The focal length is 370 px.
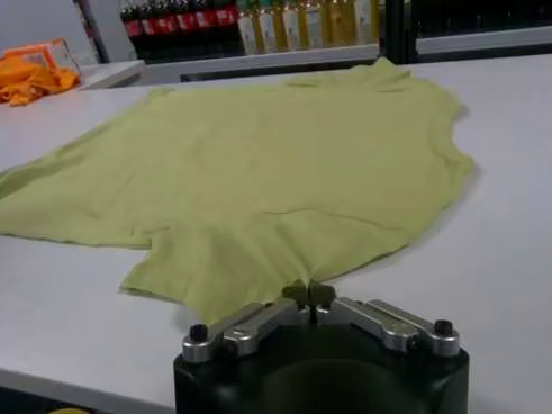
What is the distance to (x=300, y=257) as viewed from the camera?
0.258 meters

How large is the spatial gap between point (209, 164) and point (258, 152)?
0.056 meters

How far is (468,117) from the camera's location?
1.356 feet

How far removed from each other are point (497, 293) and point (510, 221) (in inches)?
2.96

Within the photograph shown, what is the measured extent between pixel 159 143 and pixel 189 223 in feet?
0.718

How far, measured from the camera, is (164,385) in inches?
8.05

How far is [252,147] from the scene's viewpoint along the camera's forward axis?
0.438 metres

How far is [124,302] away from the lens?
0.266 meters

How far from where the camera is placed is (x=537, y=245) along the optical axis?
23.7 cm

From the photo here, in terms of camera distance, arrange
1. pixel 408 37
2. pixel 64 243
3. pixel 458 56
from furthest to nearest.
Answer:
pixel 458 56 > pixel 408 37 > pixel 64 243

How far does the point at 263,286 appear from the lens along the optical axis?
0.256m

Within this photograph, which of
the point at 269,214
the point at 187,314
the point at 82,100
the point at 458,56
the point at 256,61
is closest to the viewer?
the point at 187,314

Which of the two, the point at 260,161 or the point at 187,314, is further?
the point at 260,161

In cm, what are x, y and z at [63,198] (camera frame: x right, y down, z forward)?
(-23.0, -0.9, 41.7)

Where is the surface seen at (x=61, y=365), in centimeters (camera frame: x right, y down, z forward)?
(-12.9, 9.5, 23.0)

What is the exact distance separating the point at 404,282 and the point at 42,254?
0.997 feet

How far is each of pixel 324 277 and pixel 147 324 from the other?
0.118 m

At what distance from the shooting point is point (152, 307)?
25.7cm

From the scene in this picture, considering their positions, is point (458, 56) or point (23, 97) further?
point (458, 56)

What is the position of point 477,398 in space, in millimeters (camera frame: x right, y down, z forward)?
(94, 89, 166)

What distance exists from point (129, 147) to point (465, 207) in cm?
42.0

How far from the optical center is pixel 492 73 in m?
0.509
